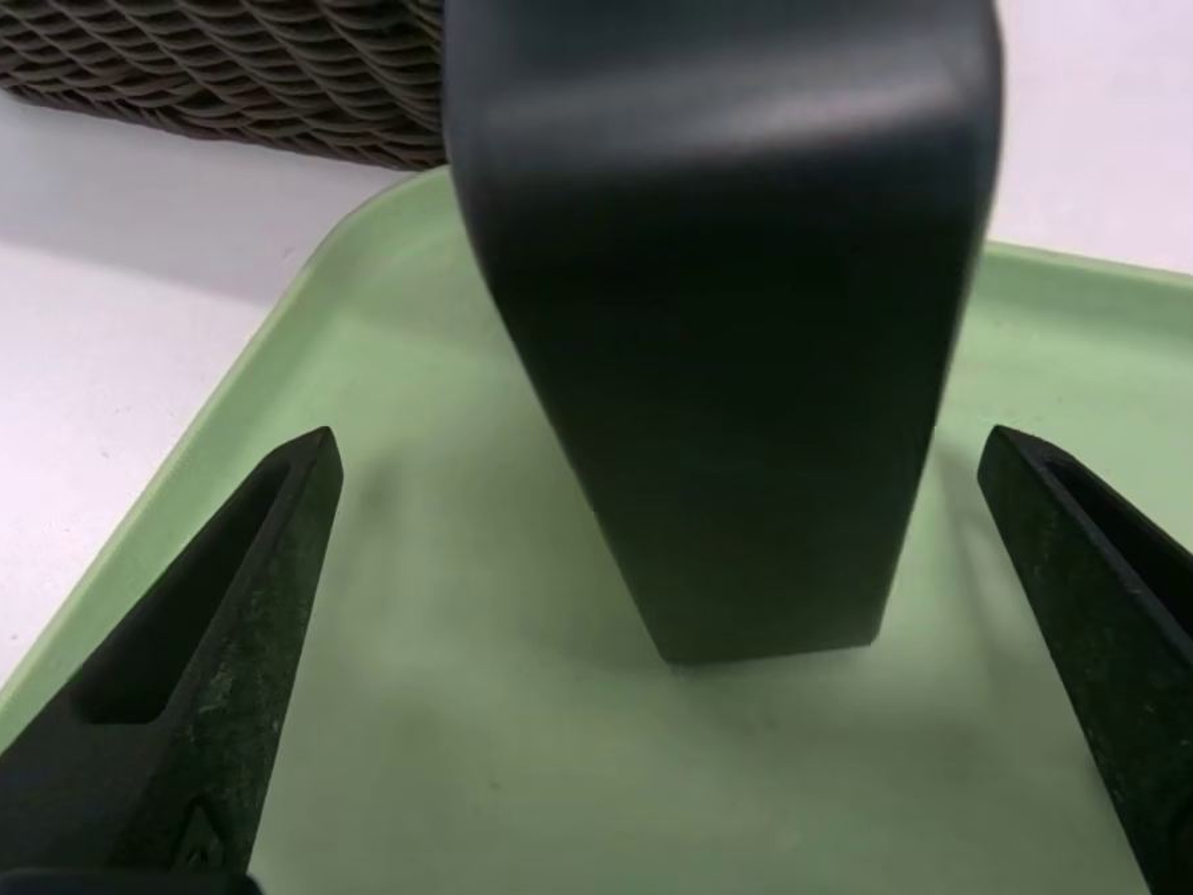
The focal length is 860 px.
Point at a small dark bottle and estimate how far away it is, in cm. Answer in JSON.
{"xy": [720, 334], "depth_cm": 6.4}
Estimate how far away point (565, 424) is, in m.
0.074
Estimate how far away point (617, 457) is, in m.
0.079
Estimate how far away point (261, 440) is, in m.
0.178
